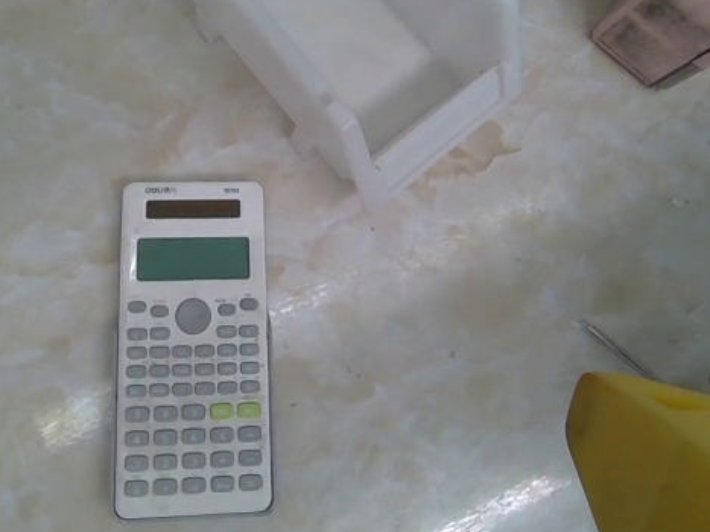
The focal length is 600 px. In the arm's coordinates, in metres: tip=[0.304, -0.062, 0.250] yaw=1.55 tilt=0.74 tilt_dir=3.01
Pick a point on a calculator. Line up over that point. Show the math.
Calculator: at (192, 443)
Where the gripper would land: (224, 368)
Error right in the picture ~ -0.015 m
Error up in the picture ~ -0.035 m
Picture right, in the arm's axes = (cos(yaw), sin(yaw)) = (cos(1.55), sin(1.55)) = (0.021, 1.000)
Picture up, in the arm's axes = (-sin(yaw), cos(yaw)) = (-1.000, 0.021)
Move = error right * picture right + error up * picture up = -0.015 * (0.021, 1.000) + (-0.035) * (-1.000, 0.021) = (0.035, -0.016) m
Goal = tip + move = (0.304, -0.062) + (0.035, -0.016) = (0.339, -0.078) m
Distance to move = sqrt(0.035**2 + (-0.016)**2) = 0.038 m
Lined up before moving (within 0.02 m)? 0.038 >= 0.02, so no
